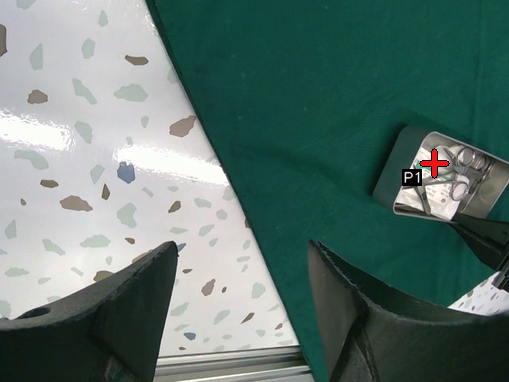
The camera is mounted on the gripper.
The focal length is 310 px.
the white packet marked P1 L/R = right
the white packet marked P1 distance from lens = 0.342 meters
